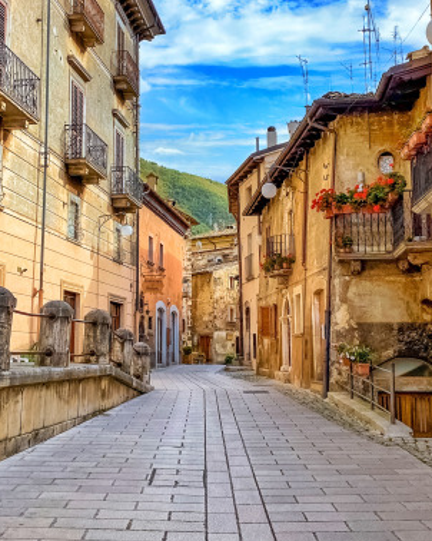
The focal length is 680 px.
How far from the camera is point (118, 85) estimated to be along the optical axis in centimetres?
2333

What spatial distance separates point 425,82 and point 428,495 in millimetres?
11922

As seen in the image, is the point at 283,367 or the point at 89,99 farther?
the point at 283,367

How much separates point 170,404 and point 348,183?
721cm

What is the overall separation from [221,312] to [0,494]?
4211 cm

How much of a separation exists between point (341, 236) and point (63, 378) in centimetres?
859

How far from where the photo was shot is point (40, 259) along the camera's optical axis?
17.0 meters

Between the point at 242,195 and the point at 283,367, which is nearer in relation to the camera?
the point at 283,367

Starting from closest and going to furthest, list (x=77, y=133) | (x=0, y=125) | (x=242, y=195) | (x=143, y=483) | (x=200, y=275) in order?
(x=143, y=483)
(x=0, y=125)
(x=77, y=133)
(x=242, y=195)
(x=200, y=275)

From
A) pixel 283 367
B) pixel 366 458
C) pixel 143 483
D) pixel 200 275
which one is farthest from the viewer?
pixel 200 275

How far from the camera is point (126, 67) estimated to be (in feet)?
78.6

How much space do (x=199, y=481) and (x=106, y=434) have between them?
345 centimetres

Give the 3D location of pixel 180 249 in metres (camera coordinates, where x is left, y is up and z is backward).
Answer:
(2.27, 1.35, -43.88)

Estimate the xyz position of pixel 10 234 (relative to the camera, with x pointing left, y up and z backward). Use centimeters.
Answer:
(465, 83, -1532)

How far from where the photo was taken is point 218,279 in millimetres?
48304

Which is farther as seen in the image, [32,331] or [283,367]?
[283,367]

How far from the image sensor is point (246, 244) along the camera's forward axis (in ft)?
110

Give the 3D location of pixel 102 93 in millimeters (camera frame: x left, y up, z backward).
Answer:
(3724, 5788, -22046)

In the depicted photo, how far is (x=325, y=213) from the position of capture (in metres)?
16.7

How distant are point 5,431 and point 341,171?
474 inches

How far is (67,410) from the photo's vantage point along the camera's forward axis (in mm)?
10459

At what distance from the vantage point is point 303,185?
20781mm

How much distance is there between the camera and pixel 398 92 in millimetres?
16571
